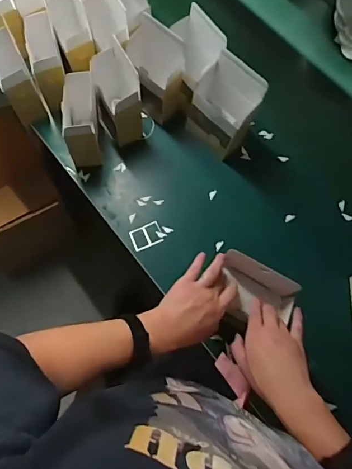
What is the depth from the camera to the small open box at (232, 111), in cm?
85.4
